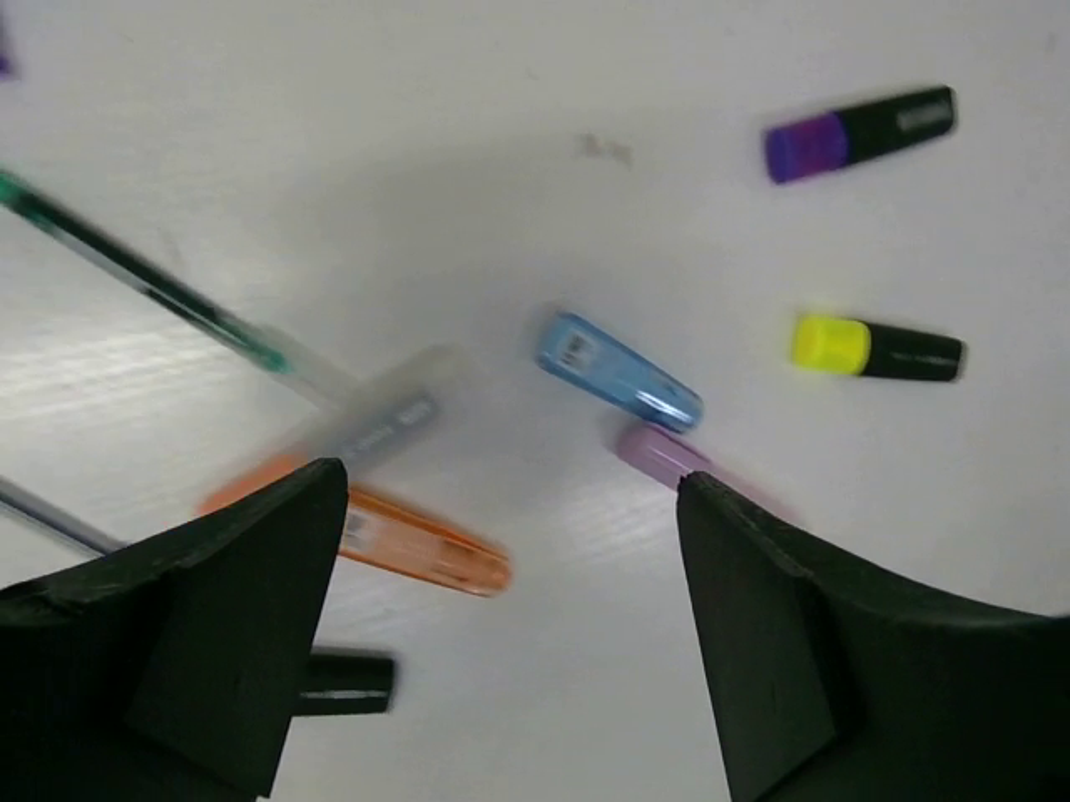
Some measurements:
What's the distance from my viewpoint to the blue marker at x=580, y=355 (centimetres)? 27.6 cm.
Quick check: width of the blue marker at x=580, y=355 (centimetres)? 2.4 cm.
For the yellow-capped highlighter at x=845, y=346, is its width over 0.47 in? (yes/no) Yes.
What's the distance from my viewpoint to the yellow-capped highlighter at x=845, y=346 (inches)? 12.3 in.
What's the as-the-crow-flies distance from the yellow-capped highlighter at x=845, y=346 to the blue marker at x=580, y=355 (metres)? 0.135 m.
